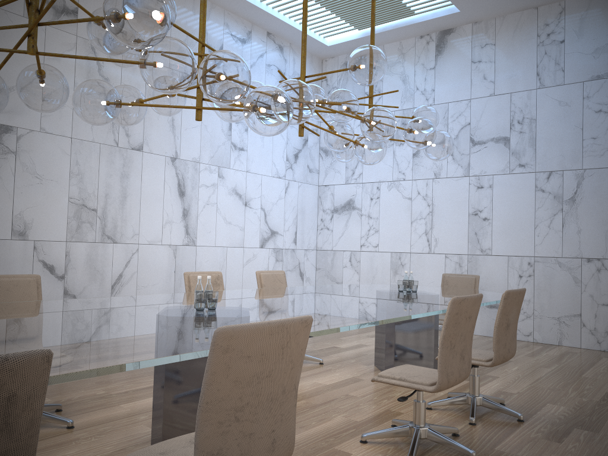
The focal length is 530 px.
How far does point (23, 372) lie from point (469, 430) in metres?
3.32

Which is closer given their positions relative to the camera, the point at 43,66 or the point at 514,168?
the point at 43,66

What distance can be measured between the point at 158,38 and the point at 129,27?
132 mm

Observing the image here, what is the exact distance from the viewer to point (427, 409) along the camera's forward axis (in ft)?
13.7

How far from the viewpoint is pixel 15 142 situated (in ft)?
19.1

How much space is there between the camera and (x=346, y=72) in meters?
10.0

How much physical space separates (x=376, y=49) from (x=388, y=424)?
2.67 m

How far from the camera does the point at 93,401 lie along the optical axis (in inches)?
162

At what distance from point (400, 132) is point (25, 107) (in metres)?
5.85

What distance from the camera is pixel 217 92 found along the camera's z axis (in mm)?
2735

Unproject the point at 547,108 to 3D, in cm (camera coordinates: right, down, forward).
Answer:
(358, -175, 774)

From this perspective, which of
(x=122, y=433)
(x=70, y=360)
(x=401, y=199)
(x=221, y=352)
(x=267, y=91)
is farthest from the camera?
(x=401, y=199)

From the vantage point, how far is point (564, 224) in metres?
7.52

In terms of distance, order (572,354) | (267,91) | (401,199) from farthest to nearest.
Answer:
(401,199) > (572,354) > (267,91)

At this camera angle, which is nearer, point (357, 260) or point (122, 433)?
point (122, 433)

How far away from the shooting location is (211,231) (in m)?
8.10

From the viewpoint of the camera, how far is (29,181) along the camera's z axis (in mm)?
5949

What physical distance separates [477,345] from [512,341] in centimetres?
331

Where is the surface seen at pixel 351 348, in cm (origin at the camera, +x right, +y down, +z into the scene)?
(60, 154, 672)

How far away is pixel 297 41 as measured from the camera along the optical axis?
952 centimetres

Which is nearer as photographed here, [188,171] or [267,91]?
[267,91]

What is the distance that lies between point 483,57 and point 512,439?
21.4 feet

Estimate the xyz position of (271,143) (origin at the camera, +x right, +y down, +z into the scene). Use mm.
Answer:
(-565, -1466, 9187)
